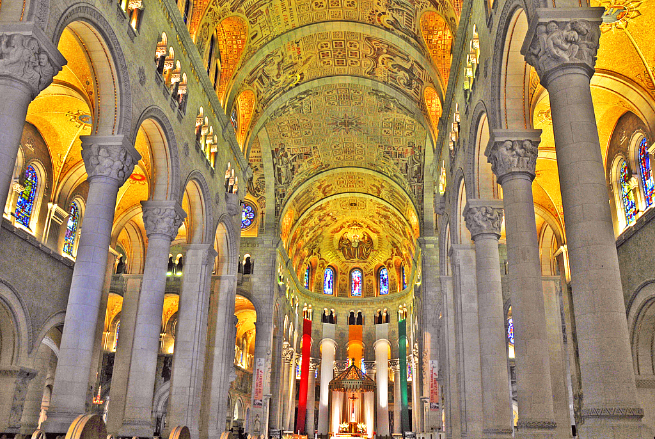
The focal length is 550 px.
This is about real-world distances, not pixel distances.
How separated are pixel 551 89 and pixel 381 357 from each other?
4129 centimetres

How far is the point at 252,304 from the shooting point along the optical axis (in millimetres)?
33719

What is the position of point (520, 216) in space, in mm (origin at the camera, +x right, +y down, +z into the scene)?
(4051, -60, 11609)

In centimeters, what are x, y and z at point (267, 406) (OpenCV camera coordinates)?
(-338, 1055, 3128)

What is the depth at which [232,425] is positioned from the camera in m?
34.3

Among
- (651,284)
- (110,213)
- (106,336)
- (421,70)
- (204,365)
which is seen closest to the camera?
(110,213)

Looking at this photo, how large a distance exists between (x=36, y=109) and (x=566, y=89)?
57.9ft

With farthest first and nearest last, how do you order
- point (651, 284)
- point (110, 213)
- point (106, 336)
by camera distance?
point (106, 336) → point (651, 284) → point (110, 213)

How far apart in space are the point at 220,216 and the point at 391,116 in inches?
506

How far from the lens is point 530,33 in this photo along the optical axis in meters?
9.56

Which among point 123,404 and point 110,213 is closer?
point 110,213

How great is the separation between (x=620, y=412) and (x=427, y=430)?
920 inches

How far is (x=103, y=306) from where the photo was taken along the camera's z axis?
2131 centimetres

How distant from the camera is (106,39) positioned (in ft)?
42.1

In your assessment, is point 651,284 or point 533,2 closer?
point 533,2

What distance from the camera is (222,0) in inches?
796

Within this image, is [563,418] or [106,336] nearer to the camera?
[563,418]

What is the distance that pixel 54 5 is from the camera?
1048 cm

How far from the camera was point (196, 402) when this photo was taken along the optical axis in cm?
1847

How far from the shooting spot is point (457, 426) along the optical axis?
1955cm

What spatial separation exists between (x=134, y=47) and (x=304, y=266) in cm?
3291

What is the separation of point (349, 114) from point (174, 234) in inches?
671

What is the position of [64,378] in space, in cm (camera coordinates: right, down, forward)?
(-550, 332, 1155)
